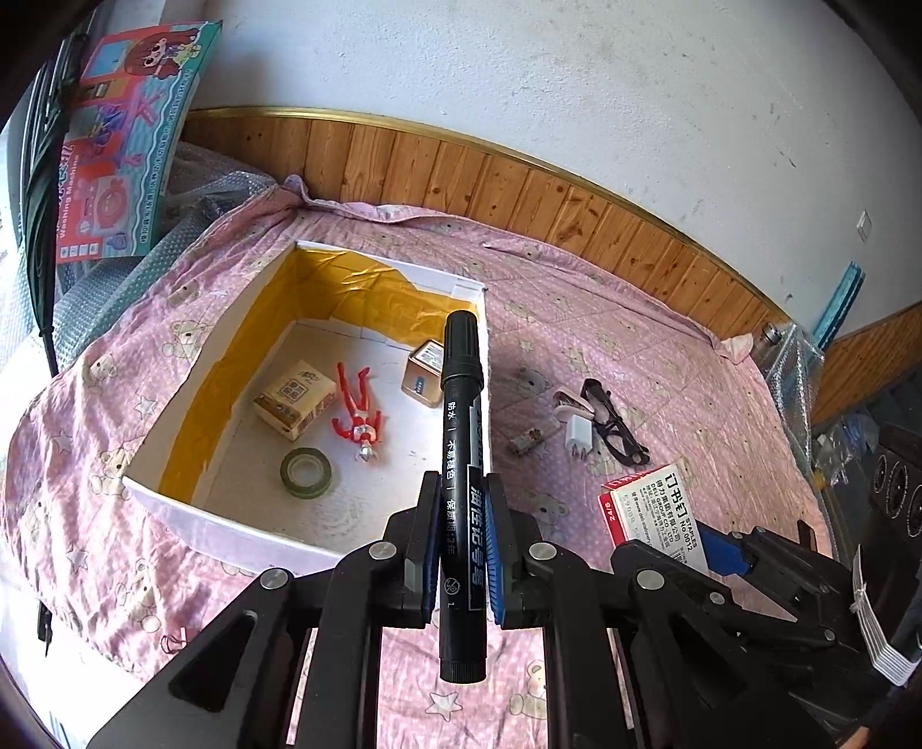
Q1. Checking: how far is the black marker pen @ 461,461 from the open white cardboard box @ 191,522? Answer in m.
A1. I'd say 0.169 metres.

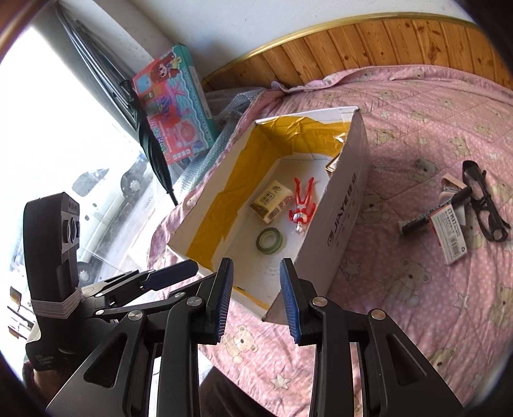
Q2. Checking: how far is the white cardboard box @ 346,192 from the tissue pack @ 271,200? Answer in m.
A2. I'd say 0.166 metres.

